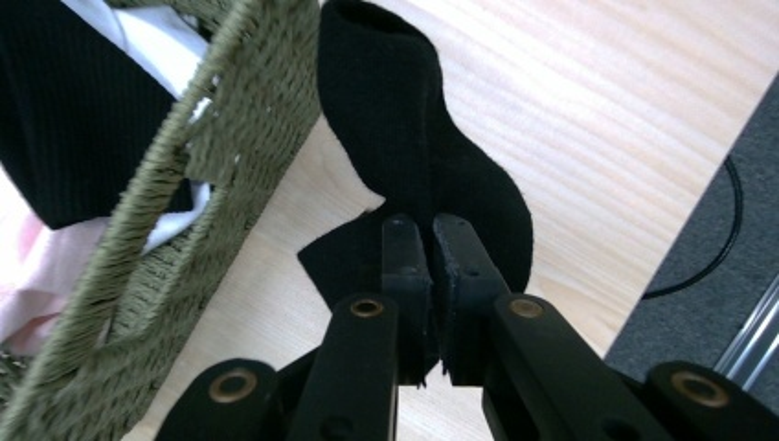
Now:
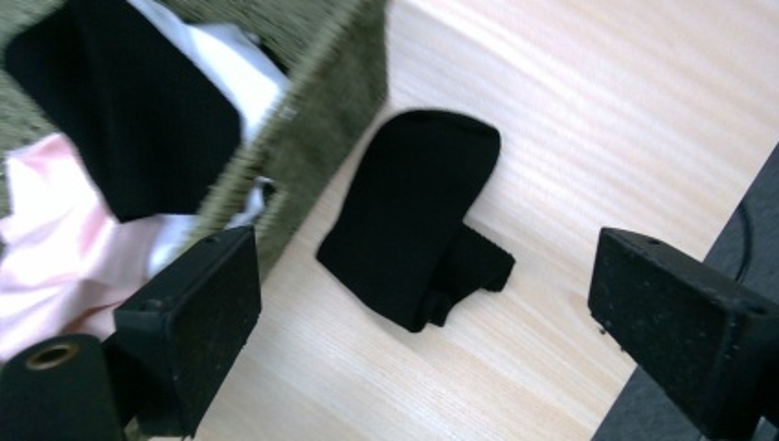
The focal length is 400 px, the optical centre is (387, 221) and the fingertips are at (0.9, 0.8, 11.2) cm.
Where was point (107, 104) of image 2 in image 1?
[23, 103]
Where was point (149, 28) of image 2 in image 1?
[70, 15]
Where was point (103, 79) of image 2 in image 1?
[15, 76]
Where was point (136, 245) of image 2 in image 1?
[79, 250]
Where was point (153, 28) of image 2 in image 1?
[73, 15]
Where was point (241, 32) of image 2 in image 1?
[178, 15]
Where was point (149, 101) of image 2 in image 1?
[73, 97]
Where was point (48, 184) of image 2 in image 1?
out of view
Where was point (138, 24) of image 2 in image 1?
[56, 11]
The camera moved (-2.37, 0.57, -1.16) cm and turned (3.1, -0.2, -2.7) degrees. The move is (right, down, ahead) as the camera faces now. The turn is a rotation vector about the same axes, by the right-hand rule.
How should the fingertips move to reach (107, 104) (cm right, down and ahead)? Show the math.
Same point in image 1: (23, 103)
Lens distortion: small
Without the rotation = (23, 103) rotated by (-3.1, 0.2, 2.7) degrees = (36, 110)
Shift in x = 36 − 107 = -71 px
Pixels from centre = 36 − 387 = -351 px
Depth = (focal length × move right − pixels from centre × move ahead) ÷ shift = (400 × (-2.37) − (-351) × (-1.16)) ÷ (-71) = (-948 − 407.16) ÷ (-71) = -1355.16 ÷ (-71) = 19.1 cm
Right of the camera ≈ -13.5 cm
Down from the camera ≈ -5.7 cm
Offset = (right, down, depth) − fingertips = (-13.5, -5.7, 19.1) − (0.9, 0.8, 11.2) = (-14.4, -6.5, 7.9) cm
Is that point where the fingertips would close? no
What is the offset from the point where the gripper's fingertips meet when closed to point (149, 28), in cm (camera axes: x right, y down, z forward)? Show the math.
Same point in image 1: (70, 15)
Lens distortion: small
Without the rotation = (70, 15) rotated by (-3.1, 0.2, 2.7) degrees = (90, 28)
Shift in x = 90 − 149 = -59 px
Pixels from centre = 90 − 387 = -297 px
Depth = (focal length × move right − pixels from centre × move ahead) ÷ shift = (400 × (-2.37) − (-297) × (-1.16)) ÷ (-59) = (-948 − 344.52) ÷ (-59) = -1292.52 ÷ (-59) = 21.9 cm
Right of the camera ≈ -13.2 cm
Down from the camera ≈ -10.7 cm
Offset = (right, down, depth) − fingertips = (-13.2, -10.7, 21.9) − (0.9, 0.8, 11.2) = (-14.1, -11.5, 10.7) cm
Is that point where the fingertips would close? no
